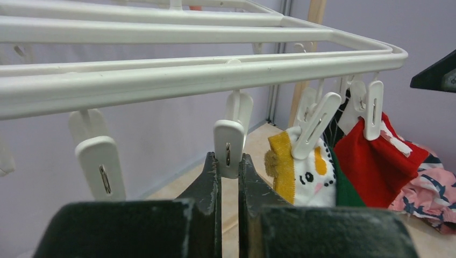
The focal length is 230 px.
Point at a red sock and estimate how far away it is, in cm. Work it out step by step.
Pixel: (379, 169)
Opposite edges: (349, 132), (404, 185)
Size in the image = √((404 - 349)² + (185 - 132)²) = 76 px
Physical size ≈ 6.9 cm
Distance from the camera = focal length · physical size / size in the image = 230 · 6.9 / 76 = 20.9 cm
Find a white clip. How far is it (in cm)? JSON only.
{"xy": [95, 151], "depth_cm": 9.5}
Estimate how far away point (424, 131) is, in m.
0.662
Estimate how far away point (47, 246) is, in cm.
3.0
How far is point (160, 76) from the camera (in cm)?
9.1
